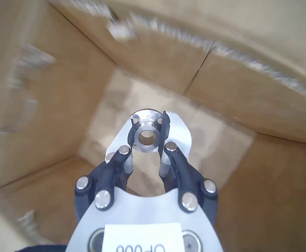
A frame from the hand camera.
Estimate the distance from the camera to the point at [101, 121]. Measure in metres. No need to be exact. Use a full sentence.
Seen from the camera, the point at [101, 121] lies at a depth of 0.25 m.
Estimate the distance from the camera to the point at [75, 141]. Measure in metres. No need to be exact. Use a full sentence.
Seen from the camera, the point at [75, 141] lies at a depth of 0.23 m.
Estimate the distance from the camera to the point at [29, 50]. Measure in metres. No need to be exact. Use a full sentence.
Seen from the camera, the point at [29, 50] lies at a depth of 0.10 m.
